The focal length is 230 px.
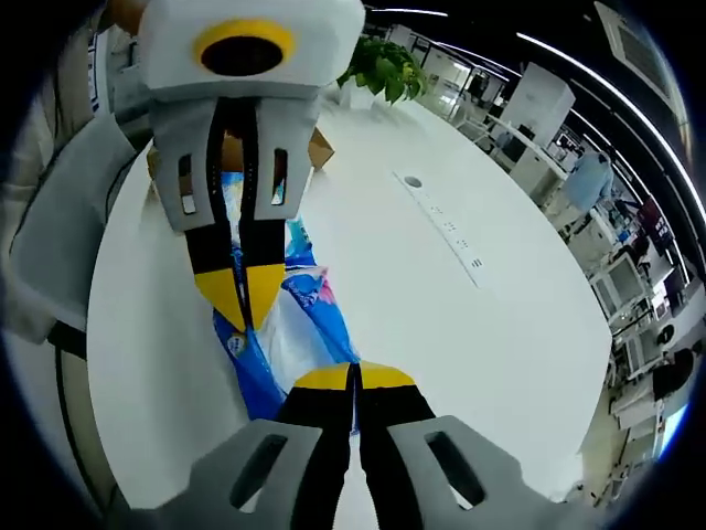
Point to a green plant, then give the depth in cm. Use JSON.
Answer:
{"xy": [386, 70], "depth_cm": 48.8}

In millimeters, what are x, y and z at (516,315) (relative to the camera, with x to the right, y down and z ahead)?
(273, 91, 314)

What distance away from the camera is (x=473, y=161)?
662mm

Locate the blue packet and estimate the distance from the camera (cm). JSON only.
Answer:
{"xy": [290, 337], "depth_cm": 13.5}

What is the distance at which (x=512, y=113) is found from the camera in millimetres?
3445

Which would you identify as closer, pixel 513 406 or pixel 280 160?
pixel 280 160

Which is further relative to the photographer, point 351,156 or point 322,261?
point 351,156

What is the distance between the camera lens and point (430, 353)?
0.247m

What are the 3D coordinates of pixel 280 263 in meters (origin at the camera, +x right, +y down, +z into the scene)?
(-0.038, 0.001, 0.116)

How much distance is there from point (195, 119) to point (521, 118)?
5.751 metres

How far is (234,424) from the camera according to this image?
0.508 ft

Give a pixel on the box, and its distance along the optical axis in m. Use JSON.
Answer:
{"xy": [318, 147], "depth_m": 0.340}

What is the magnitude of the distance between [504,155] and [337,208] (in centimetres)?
467.5

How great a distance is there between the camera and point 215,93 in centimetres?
6.1

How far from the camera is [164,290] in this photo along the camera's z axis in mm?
205

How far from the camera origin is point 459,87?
429.2 centimetres

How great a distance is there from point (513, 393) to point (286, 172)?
0.367 m

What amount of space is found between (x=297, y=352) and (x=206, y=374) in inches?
5.09

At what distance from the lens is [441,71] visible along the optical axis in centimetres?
436.9

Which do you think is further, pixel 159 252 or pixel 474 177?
pixel 474 177
